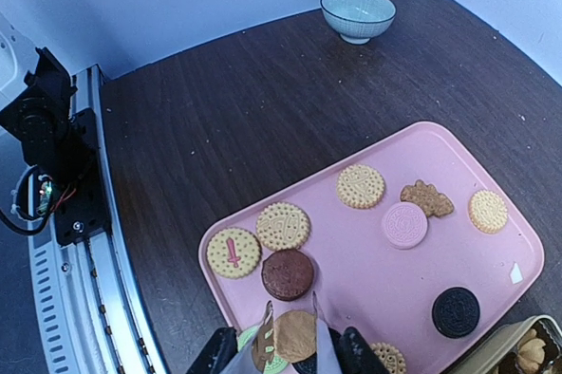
### With image x growing to the right, if the target is the brown cookie @ 421,195 and the gripper is at the tan cookie @ 282,224, is the error (target x minus gripper x) negative or positive?
Positive.

### Panning which way, left or right, would be sensible if you want the pink tray @ 377,288 centred in the shot?
Right.

### If the arm must stay on the far side of the tan cookie @ 282,224 from the brown cookie @ 421,195, which side of the tan cookie @ 282,224 should it be on, right or left?
Left.

